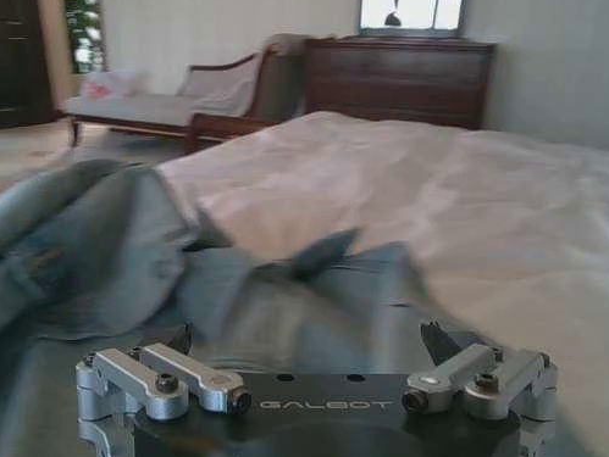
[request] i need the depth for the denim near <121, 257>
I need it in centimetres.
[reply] 47.5 cm
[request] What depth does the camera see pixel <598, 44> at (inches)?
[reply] 116.2 in
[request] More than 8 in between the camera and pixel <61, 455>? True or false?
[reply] True
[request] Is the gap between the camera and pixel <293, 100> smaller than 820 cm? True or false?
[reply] True
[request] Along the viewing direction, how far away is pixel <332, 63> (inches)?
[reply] 121.5 in
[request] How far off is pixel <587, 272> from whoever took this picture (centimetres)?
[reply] 60.5 cm
